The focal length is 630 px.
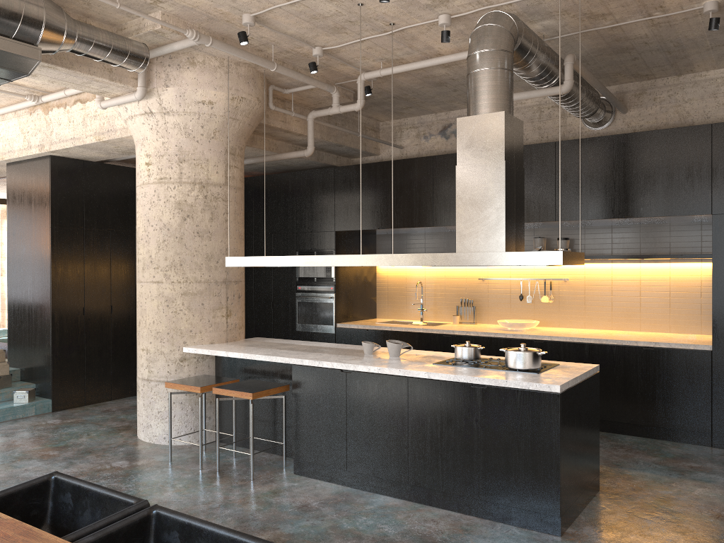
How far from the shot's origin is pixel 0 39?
4.11 metres

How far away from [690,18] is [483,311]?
13.5ft

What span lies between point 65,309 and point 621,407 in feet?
20.8

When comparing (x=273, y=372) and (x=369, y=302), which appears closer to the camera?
(x=273, y=372)

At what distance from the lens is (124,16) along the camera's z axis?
5.25 meters

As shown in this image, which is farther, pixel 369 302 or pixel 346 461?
pixel 369 302

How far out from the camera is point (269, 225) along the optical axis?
351 inches

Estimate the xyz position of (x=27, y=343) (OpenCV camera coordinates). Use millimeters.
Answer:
(-4068, 882, 7634)

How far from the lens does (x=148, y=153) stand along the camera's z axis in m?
6.05

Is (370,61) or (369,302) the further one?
(369,302)

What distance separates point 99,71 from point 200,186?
51.6 inches

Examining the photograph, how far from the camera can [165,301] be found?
19.6ft

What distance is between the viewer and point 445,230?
8.12 meters

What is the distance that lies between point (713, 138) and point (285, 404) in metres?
4.60

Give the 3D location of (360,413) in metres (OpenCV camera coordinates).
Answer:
(-0.01, 1.08, 4.73)

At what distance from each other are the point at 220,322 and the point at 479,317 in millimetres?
3595

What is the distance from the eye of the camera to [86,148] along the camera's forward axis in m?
6.97

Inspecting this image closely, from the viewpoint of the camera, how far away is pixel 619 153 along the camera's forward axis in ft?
20.6

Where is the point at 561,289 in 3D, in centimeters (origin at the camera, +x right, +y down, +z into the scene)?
(243, 22, 763)

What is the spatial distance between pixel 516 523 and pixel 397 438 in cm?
98

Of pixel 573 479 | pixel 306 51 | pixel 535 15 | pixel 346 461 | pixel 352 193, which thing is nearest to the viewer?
pixel 573 479

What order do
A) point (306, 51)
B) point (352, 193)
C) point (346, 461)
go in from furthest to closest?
point (352, 193) > point (306, 51) > point (346, 461)

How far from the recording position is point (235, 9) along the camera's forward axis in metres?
5.11
